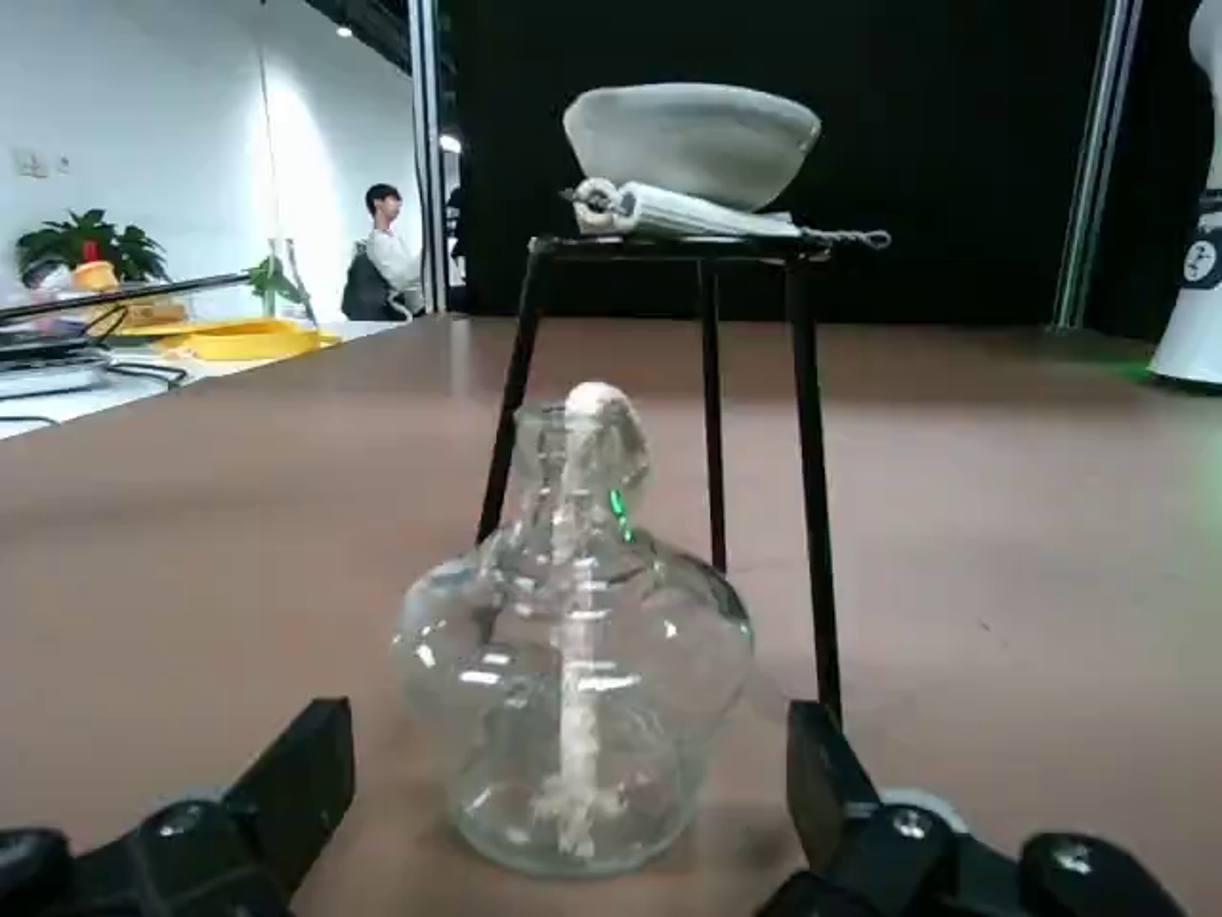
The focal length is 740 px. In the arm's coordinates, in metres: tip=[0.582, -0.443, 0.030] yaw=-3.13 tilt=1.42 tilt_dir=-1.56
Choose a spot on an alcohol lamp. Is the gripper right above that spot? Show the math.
Alcohol lamp: pixel (575, 717)
Spot straight below the gripper: (575, 709)
Error right in the picture ~ 0.001 m
Error up in the picture ~ -0.016 m
Picture right, in the arm's axes = (cos(yaw), sin(yaw)) = (cos(-3.13), sin(-3.13)) = (-1.000, -0.012)
Picture up, in the arm's axes = (-sin(yaw), cos(yaw)) = (0.012, -1.000)
Move = error right * picture right + error up * picture up = 0.001 * (-1.000, -0.012) + (-0.016) * (0.012, -1.000) = (-0.001, 0.016) m
Target = tip + move = (0.582, -0.443) + (-0.001, 0.016) = (0.581, -0.427) m
Length of the move = sqrt((-0.001)**2 + 0.016**2) = 0.016 m
Lined up (within 0.02 m)? 0.016 < 0.02, so yes
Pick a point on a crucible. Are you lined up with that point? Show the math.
Crucible: pixel (692, 138)
Spot straight below the gripper: (575, 709)
Error right in the picture ~ 0.026 m
Error up in the picture ~ 0.047 m
Picture right, in the arm's axes = (cos(yaw), sin(yaw)) = (cos(-3.13), sin(-3.13)) = (-1.000, -0.012)
Picture up, in the arm's axes = (-sin(yaw), cos(yaw)) = (0.012, -1.000)
Move = error right * picture right + error up * picture up = 0.026 * (-1.000, -0.012) + 0.047 * (0.012, -1.000) = (-0.025, -0.047) m
Target = tip + move = (0.582, -0.443) + (-0.025, -0.047) = (0.557, -0.490) m
Length of the move = sqrt((-0.025)**2 + (-0.047)**2) = 0.053 m
Lined up (within 0.02 m)? 0.053 >= 0.02, so no
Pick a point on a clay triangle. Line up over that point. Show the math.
Clay triangle: pixel (659, 207)
Spot straight below the gripper: (575, 709)
Error right in the picture ~ 0.018 m
Error up in the picture ~ 0.041 m
Picture right, in the arm's axes = (cos(yaw), sin(yaw)) = (cos(-3.13), sin(-3.13)) = (-1.000, -0.012)
Picture up, in the arm's axes = (-sin(yaw), cos(yaw)) = (0.012, -1.000)
Move = error right * picture right + error up * picture up = 0.018 * (-1.000, -0.012) + 0.041 * (0.012, -1.000) = (-0.018, -0.041) m
Target = tip + move = (0.582, -0.443) + (-0.018, -0.041) = (0.564, -0.484) m
Length of the move = sqrt((-0.018)**2 + (-0.041)**2) = 0.045 m
Lined up already (within 0.02 m)? 0.045 >= 0.02, so no
